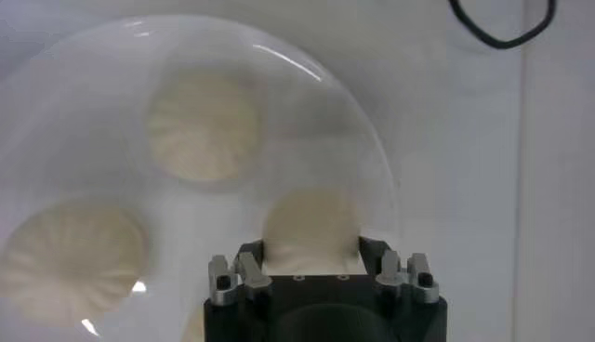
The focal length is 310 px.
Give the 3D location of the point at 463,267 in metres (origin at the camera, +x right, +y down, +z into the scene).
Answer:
(0.162, 0.090, 0.303)

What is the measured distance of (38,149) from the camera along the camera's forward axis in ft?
0.657

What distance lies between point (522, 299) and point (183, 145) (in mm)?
367

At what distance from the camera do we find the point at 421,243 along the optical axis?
11.38 inches

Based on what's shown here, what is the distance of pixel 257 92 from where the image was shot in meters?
0.238

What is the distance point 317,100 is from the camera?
24.6 cm

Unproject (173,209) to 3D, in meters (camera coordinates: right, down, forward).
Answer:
(-0.096, 0.025, 0.231)

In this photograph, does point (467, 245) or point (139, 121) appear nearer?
point (139, 121)

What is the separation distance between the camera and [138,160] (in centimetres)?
22.2

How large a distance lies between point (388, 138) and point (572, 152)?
0.220m

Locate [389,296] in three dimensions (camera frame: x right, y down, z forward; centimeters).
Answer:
(4.3, 5.9, 14.9)

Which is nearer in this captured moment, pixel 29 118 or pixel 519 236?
pixel 29 118

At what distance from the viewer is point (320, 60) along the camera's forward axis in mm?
262

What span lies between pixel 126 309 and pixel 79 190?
0.305 feet

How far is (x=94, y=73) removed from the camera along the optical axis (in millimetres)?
203

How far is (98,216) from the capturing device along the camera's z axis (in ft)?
0.687

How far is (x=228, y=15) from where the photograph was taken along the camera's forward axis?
0.797 feet

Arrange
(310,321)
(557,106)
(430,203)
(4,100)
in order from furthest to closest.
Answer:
(557,106) → (430,203) → (4,100) → (310,321)

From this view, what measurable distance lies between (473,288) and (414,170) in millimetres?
138

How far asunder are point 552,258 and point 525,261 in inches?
1.23

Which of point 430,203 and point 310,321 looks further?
point 430,203

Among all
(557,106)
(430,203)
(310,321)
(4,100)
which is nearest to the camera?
(310,321)

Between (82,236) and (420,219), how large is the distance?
0.893ft
